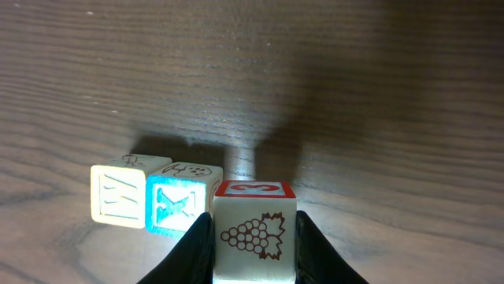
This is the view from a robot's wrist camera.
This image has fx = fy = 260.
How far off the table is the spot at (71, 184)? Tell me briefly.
The spot at (71, 184) is 0.0 centimeters above the table.

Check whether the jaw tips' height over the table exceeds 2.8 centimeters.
Yes.

